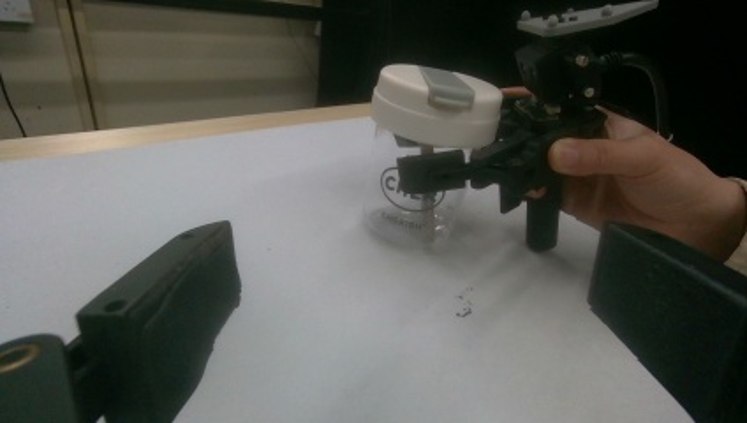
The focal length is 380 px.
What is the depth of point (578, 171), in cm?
21.1
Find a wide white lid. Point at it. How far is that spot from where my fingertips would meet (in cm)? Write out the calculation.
Where the fingertips would meet: at (406, 237), depth ≈ 11.4 cm
Wide white lid: at (427, 108), depth ≈ 21.3 cm
Forward = object depth − fingertip depth = 21.3 − 11.4 = 9.9 cm
Right of the fingertips ≈ 2.0 cm
Down from the fingertips ≈ -6.5 cm
Distance = √(forward² + right² + down²) = √(9.9² + 2.0² + (-6.5)²) = 12.0 cm
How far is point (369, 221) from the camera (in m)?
0.28
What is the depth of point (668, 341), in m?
0.07
